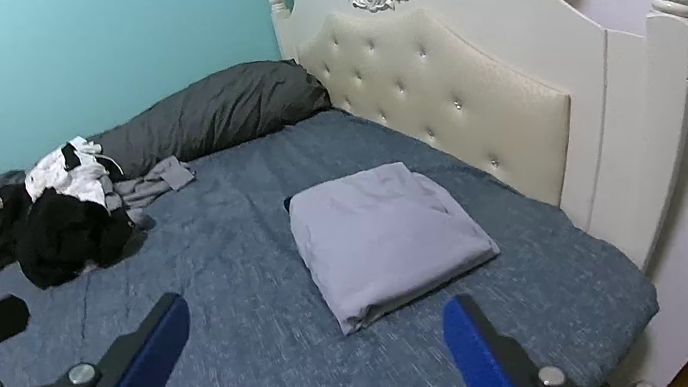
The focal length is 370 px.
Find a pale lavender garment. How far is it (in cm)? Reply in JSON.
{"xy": [382, 236], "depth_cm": 55.8}
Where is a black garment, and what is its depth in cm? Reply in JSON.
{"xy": [63, 233], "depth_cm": 73.9}
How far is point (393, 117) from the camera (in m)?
0.934
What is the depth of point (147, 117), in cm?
118.8
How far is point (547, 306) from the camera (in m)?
0.401
